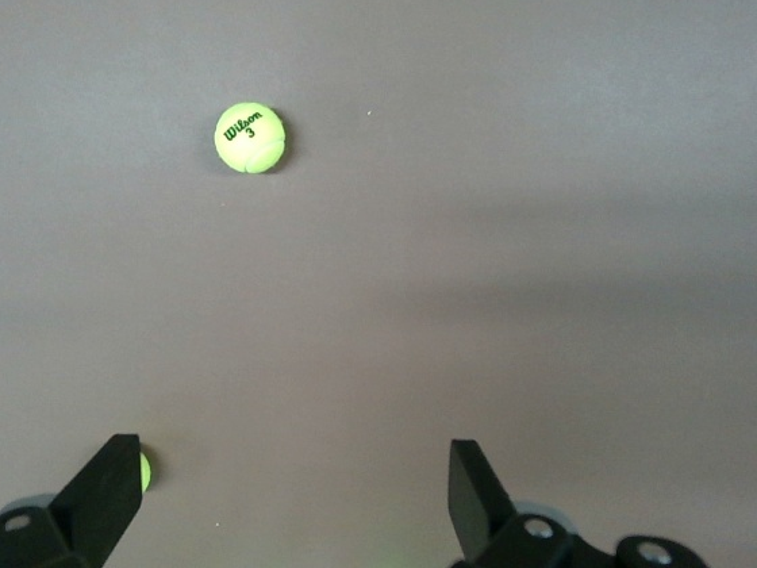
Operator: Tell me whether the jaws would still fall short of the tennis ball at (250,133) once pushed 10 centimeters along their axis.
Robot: yes
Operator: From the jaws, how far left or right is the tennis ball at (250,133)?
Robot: Roughly 64 millimeters to the left.
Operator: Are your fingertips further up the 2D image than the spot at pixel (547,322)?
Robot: No.
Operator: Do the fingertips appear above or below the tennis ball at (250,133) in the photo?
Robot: The fingertips appear below the tennis ball at (250,133) in the photo.
